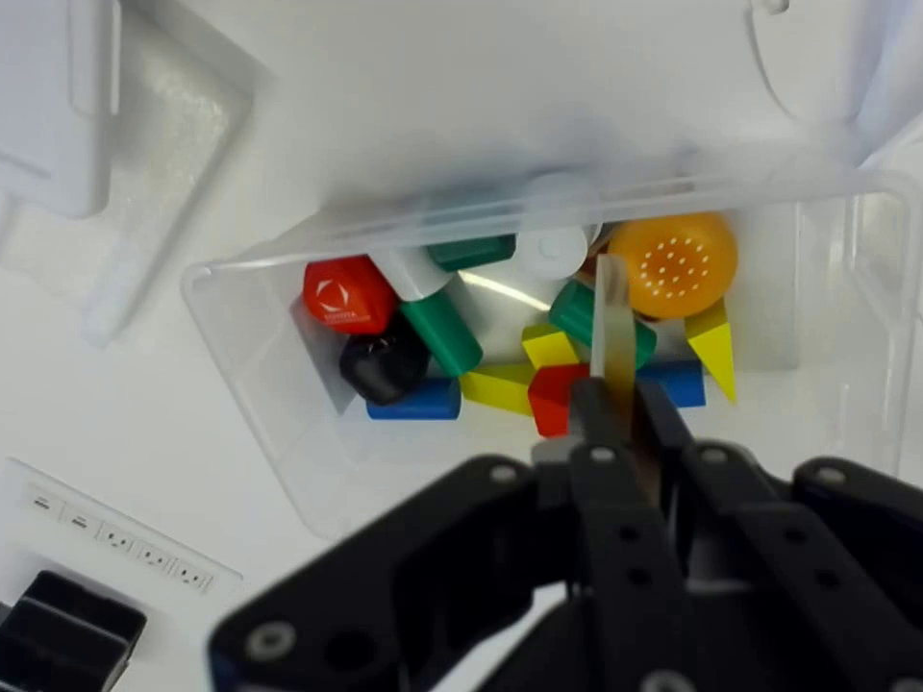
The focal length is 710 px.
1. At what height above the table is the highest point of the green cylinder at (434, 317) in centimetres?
4.2 centimetres
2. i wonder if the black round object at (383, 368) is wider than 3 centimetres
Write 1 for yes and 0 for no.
1
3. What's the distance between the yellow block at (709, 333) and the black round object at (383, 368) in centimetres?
18.6 centimetres
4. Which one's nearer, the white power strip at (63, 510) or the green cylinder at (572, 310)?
the green cylinder
